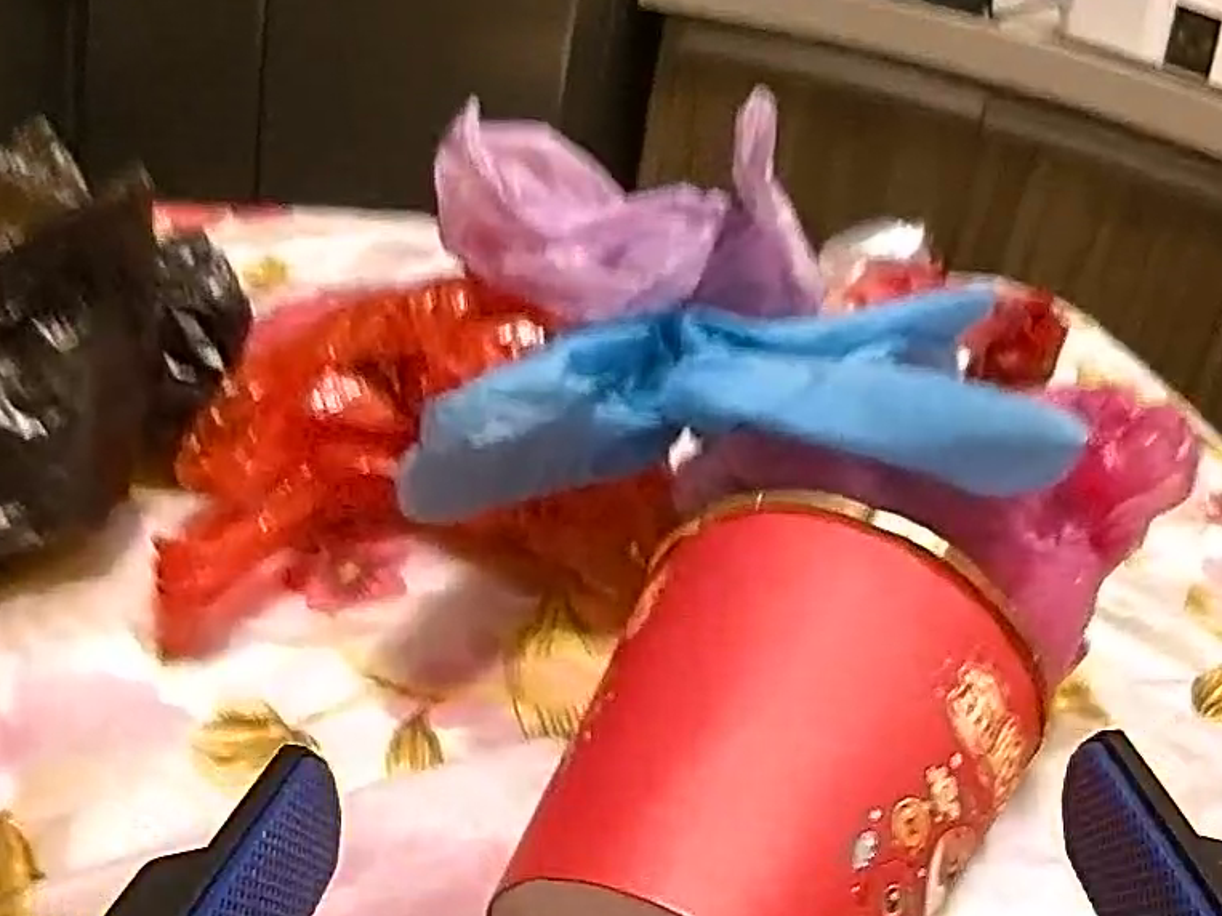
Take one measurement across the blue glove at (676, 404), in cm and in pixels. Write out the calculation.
Actual size ≈ 10.3 cm
Endpoints: (423, 416), (1002, 389)
Size in the image = √((1002 − 423)² + (416 − 389)²) = 580 px
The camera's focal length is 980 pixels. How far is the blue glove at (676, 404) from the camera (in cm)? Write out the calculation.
Depth = focal length × actual size ÷ size in the image = 980 × 10.3 ÷ 580 = 17.4 cm
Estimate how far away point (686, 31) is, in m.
0.88
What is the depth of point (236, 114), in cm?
91.9
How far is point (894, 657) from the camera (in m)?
0.14
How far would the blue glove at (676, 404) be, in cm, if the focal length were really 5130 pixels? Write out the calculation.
Depth = focal length × actual size ÷ size in the image = 5130 × 10.3 ÷ 580 = 91.1 cm
